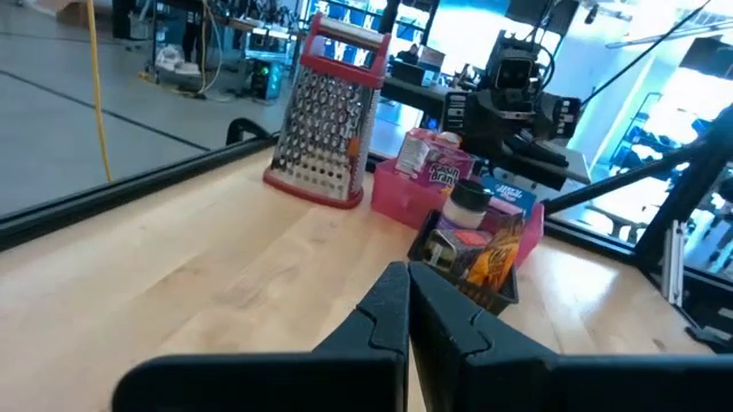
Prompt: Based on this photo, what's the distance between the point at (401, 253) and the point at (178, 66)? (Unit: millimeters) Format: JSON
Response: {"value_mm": 4248}

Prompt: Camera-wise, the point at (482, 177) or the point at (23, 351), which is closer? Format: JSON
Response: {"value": "point at (23, 351)"}

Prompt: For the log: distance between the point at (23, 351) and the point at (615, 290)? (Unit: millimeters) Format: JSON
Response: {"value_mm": 674}

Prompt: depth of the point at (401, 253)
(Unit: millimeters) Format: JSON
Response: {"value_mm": 475}

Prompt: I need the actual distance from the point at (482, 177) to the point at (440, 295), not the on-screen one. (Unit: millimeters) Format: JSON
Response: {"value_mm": 435}

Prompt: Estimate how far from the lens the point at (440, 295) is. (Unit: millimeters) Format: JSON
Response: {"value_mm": 82}

